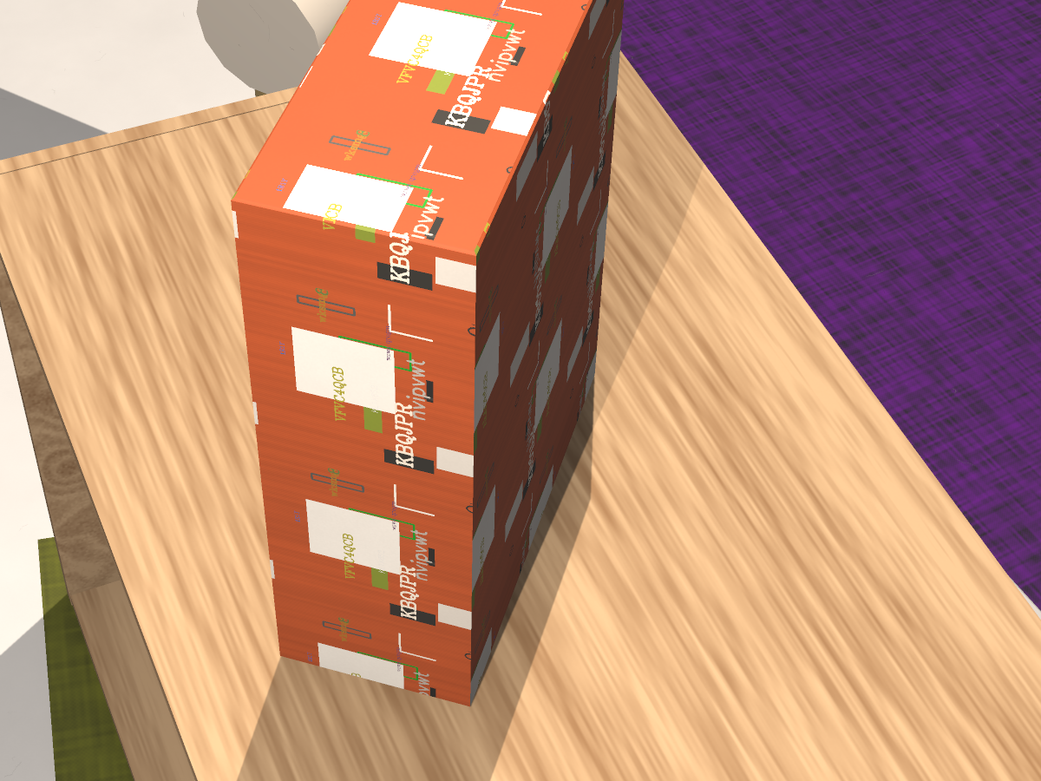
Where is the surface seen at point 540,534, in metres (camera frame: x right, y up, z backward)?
(0.007, -0.051, -0.707)

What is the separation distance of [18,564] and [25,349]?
0.20 meters

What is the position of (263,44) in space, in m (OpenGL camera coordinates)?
(-0.145, 0.194, -1.129)

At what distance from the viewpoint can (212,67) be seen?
134.0 cm

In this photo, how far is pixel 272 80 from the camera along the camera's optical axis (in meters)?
1.15

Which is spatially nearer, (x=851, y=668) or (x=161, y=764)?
(x=851, y=668)

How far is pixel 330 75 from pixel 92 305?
10.16 inches

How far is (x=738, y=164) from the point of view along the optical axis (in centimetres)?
228.0

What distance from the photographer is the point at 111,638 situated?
40.02 inches

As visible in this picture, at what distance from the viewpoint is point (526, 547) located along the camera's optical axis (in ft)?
2.28

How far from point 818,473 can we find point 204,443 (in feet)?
0.73

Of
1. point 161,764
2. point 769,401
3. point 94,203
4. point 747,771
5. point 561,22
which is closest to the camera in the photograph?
point 561,22

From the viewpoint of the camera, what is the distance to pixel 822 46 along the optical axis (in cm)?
243.0

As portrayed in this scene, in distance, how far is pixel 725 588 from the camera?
0.69m

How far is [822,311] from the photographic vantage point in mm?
2125

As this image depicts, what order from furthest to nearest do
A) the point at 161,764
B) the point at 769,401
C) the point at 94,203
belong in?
the point at 161,764 > the point at 94,203 > the point at 769,401

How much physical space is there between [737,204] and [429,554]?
1.67 metres

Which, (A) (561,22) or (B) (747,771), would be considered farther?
(B) (747,771)

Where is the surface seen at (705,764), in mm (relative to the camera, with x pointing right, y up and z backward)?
(60, -120, -646)

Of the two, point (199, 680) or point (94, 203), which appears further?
point (94, 203)

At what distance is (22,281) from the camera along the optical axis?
0.79 metres

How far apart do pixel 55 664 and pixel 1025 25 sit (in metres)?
1.79

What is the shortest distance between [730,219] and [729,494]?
0.14 meters
